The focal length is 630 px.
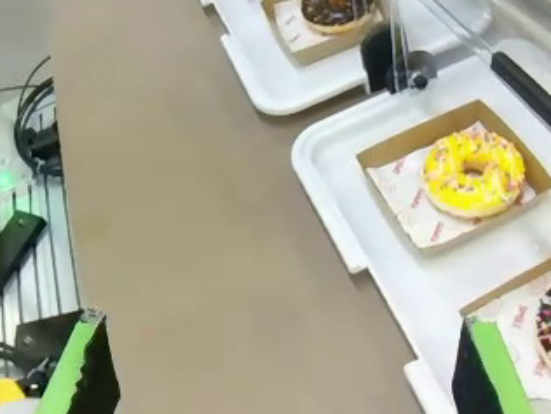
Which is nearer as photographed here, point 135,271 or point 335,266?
point 335,266

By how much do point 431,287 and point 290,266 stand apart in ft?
0.439

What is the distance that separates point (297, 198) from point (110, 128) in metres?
0.284

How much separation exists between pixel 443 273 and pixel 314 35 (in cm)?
37.0

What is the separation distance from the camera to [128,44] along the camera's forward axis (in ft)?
2.896

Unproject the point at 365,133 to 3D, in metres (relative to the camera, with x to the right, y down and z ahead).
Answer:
(0.093, -0.075, 0.646)

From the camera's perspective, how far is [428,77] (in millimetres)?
632

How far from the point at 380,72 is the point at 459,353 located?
56.5cm

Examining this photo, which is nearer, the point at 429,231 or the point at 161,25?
the point at 429,231

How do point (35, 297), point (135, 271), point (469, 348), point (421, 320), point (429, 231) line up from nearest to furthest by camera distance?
point (469, 348), point (421, 320), point (429, 231), point (135, 271), point (35, 297)

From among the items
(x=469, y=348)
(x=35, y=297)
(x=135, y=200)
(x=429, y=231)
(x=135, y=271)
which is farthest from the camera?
(x=35, y=297)

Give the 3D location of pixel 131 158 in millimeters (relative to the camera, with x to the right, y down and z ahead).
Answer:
(-170, -57, 734)

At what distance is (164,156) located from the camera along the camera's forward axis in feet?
2.357

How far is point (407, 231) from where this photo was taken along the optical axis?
1.849ft

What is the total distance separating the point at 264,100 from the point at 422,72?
0.179m

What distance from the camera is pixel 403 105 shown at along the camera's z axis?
2.134 ft

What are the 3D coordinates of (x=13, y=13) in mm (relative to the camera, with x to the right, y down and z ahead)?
(-1292, -939, 2827)

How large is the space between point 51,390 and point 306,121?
59.4cm

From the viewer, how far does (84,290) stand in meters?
0.630

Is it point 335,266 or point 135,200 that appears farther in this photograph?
point 135,200

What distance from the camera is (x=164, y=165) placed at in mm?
711

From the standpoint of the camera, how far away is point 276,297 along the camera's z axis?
0.572 metres

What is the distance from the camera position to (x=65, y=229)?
891 millimetres
